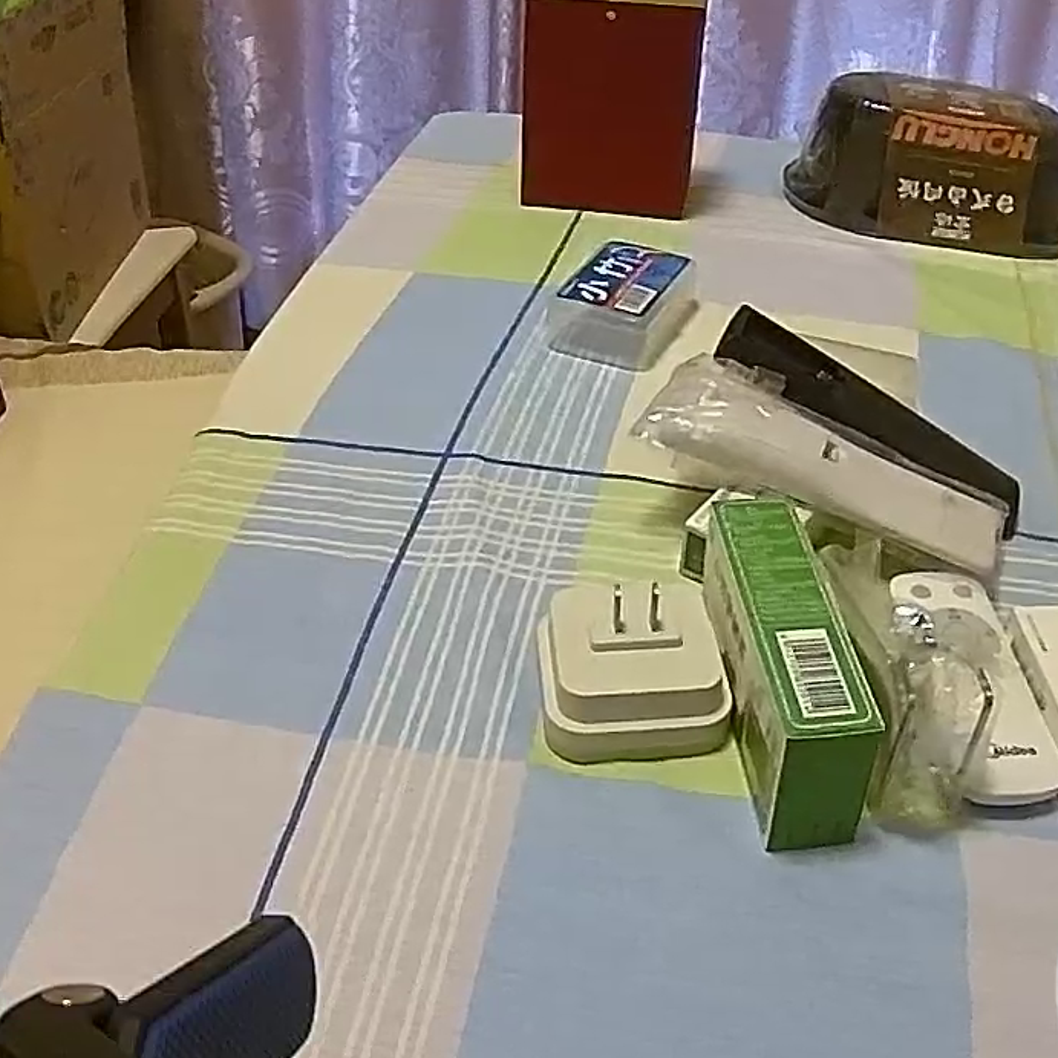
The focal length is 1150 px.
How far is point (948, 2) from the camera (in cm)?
141.9
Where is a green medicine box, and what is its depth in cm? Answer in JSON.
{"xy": [813, 726], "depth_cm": 32.7}
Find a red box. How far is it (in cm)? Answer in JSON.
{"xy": [610, 34], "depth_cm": 60.2}
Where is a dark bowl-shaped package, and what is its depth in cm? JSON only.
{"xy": [916, 160], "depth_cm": 67.4}
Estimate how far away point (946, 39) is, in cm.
145.8
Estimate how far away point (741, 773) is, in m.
0.38
